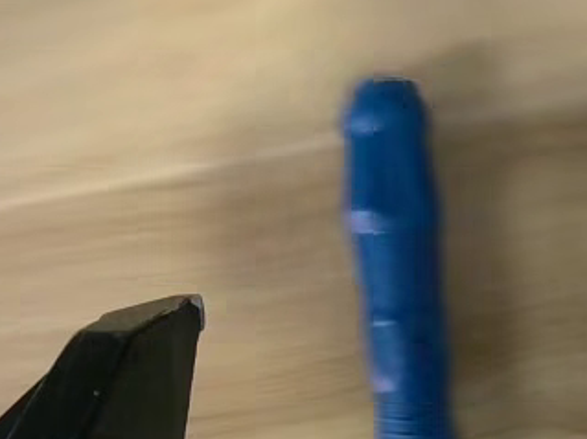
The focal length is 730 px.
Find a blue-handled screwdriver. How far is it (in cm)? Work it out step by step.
Position in the image: (392, 204)
Endpoints: (371, 382), (448, 375)
Size in pixels = sqrt((448 - 371)^2 + (382 - 375)^2) = 77 px
True size ≈ 1.4 cm
Depth = focal length * true size / size in pixels = 730 * 1.4 / 77 = 13.3 cm
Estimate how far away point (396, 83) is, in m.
0.145
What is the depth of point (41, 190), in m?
0.164
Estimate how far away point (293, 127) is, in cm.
15.8
